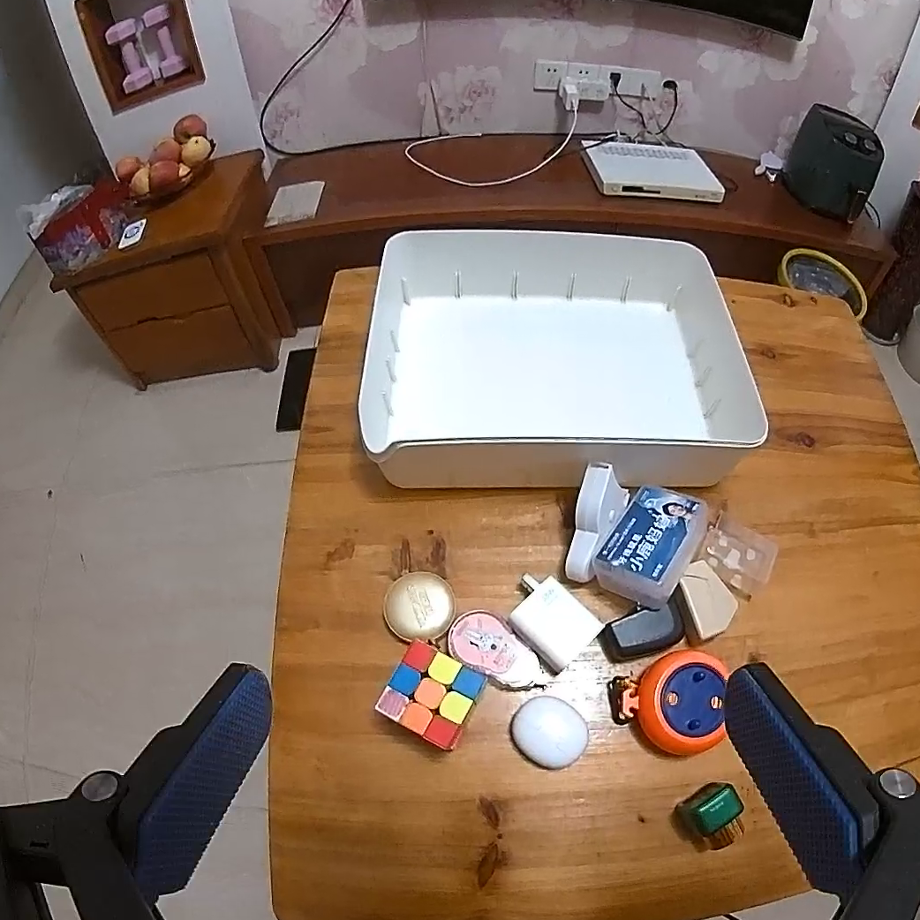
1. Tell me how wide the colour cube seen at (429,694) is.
5.3 centimeters
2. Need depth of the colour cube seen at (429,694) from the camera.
32.6 centimeters
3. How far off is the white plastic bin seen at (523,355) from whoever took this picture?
50.2 centimeters
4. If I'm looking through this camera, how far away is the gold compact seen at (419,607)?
38.7 centimeters
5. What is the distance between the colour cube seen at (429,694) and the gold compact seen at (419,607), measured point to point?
7.7 centimeters
